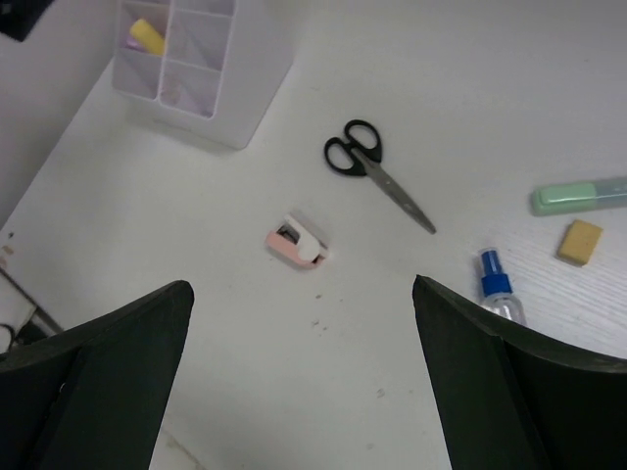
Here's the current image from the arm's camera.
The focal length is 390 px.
<question>How far laterally do the gripper fingers have to travel to be aligned with the green highlighter located at (x=605, y=193)? Round it.</question>
<answer>25 cm right</answer>
<question>Test item: indicate whether the yellow highlighter located at (x=142, y=31) is located left or right of the gripper.</question>
<answer>left</answer>
<question>i need the depth for the yellow highlighter located at (x=142, y=31)
Round it.</question>
<answer>44 cm</answer>
<question>Sideways move to line up with the small yellow block located at (x=582, y=237), please. Round it.</question>
<answer>23 cm right</answer>
<question>Ignoring left-right and up-down, how far ahead of the fingers along the tool axis is the green highlighter located at (x=605, y=193)? Round it.</question>
<answer>15 cm</answer>
<question>What forward advance puts the fingertips level with the small yellow block located at (x=582, y=237)? Round it.</question>
<answer>12 cm</answer>
